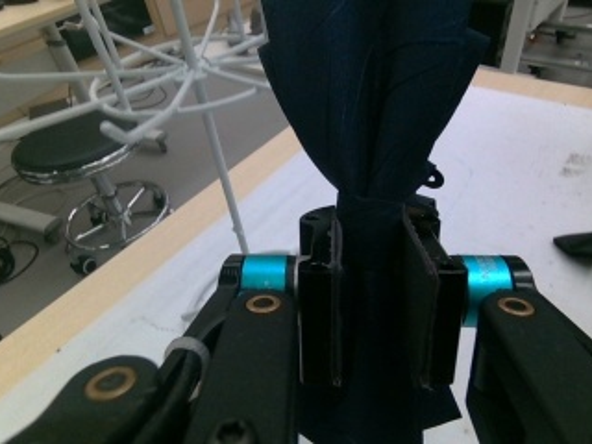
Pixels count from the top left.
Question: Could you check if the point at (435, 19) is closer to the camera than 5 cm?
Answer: nope

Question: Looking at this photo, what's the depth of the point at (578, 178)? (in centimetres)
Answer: approx. 40.8 cm

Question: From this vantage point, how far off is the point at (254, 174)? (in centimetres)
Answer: approx. 50.5 cm

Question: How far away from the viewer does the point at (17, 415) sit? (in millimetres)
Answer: approx. 306 mm

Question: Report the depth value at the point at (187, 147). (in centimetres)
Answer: approx. 180.9 cm

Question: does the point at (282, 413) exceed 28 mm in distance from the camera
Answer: yep

